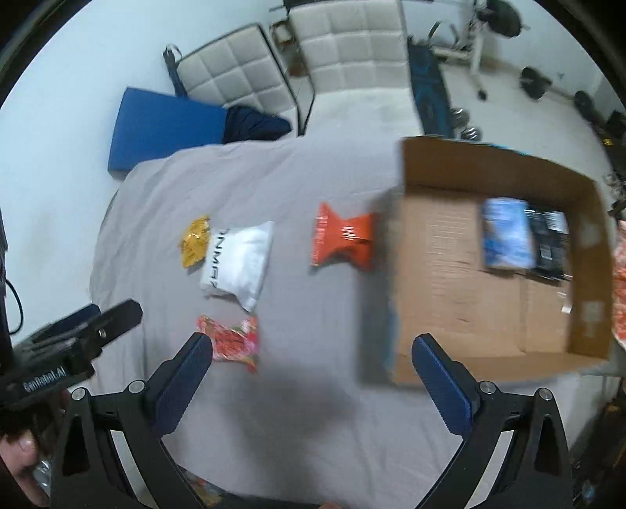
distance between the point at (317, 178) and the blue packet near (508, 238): 307mm.
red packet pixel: (235, 342)
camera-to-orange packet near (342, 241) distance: 330mm.
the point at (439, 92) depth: 969mm.
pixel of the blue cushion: (164, 125)
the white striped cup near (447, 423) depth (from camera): No white striped cup in view.
